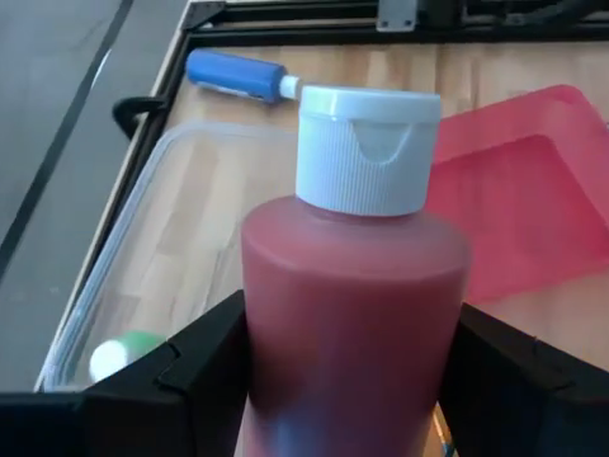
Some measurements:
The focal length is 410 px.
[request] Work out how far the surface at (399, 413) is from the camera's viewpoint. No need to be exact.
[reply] It's 0.08 m away.
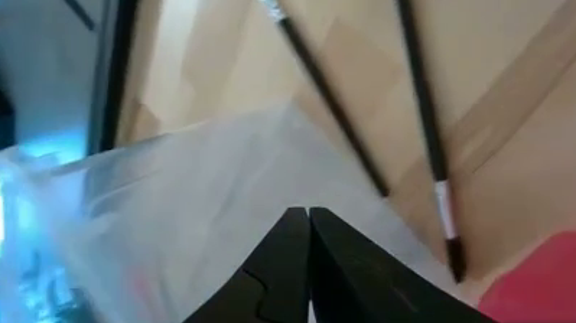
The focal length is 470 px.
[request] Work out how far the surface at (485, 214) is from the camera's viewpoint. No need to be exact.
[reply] It's 0.21 m away.
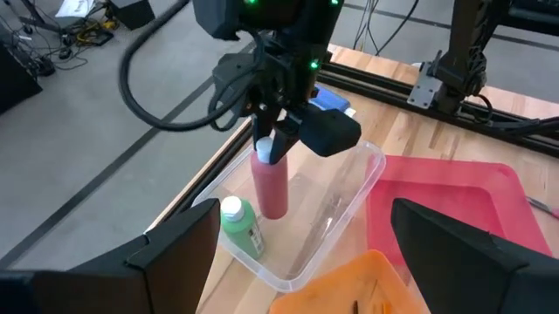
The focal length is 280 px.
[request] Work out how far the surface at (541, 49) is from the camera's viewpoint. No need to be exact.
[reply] It's 2.19 m away.
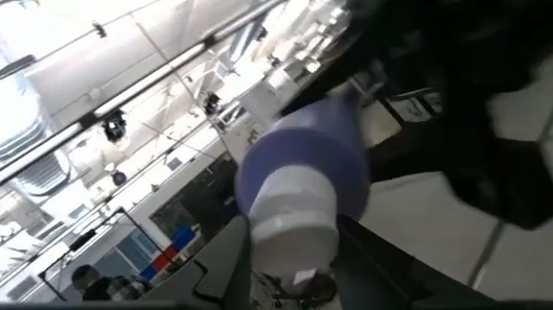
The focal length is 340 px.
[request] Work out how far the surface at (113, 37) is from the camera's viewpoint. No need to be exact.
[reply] It's 2.60 m away.
